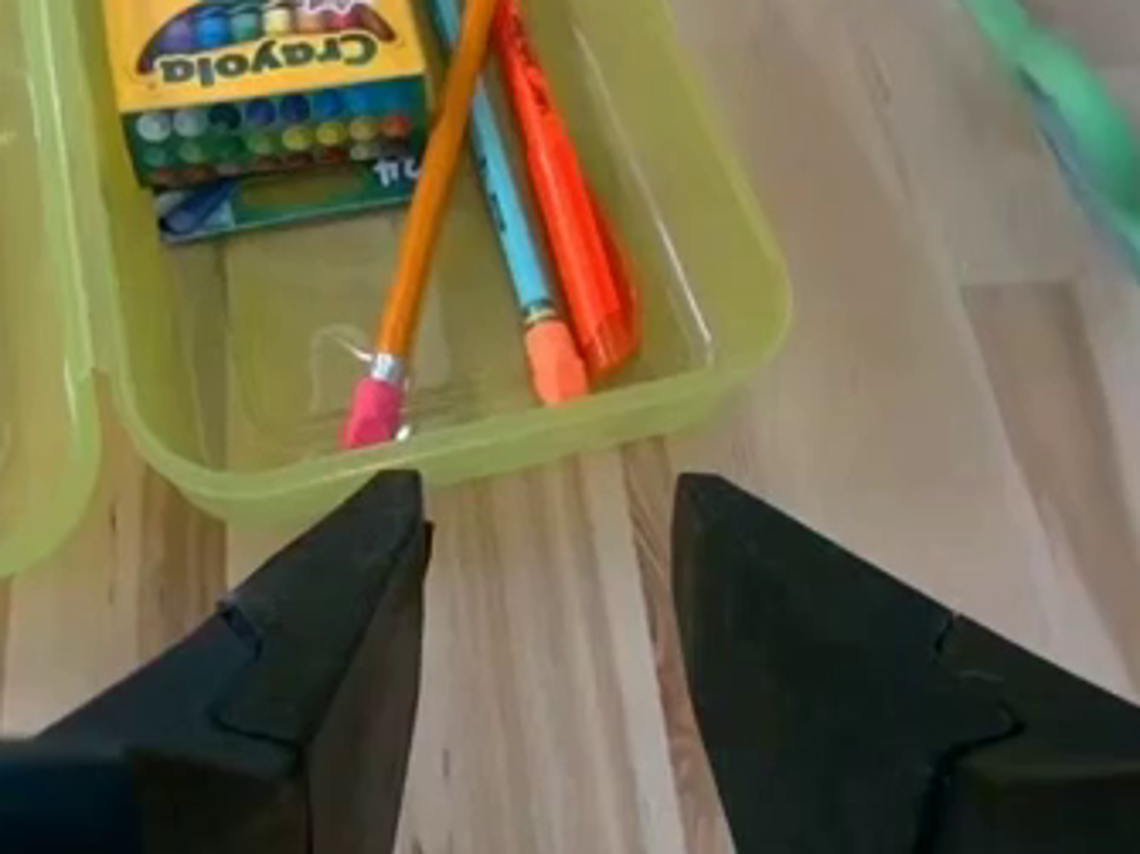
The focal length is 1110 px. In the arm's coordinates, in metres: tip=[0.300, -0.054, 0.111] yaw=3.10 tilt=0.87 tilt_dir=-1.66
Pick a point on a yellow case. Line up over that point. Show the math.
Yellow case: at (712, 226)
Where the gripper would land: (484, 738)
Offset right in the picture ≈ 0.055 m
Offset up in the picture ≈ 0.116 m
Picture right, in the arm's axes = (cos(yaw), sin(yaw)) = (cos(3.10), sin(3.10)) = (-0.999, 0.042)
Picture up, in the arm's axes = (-sin(yaw), cos(yaw)) = (-0.042, -0.999)
Move = offset right × picture right + offset up × picture up = 0.055 × (-0.999, 0.042) + 0.116 × (-0.042, -0.999) = (-0.060, -0.114) m
Target = tip + move = (0.300, -0.054) + (-0.060, -0.114) = (0.240, -0.168) m
Distance to move = √((-0.060)² + (-0.114)²) = 0.129 m
Lined up already (within 0.02 m)? 0.129 ≥ 0.02, so no
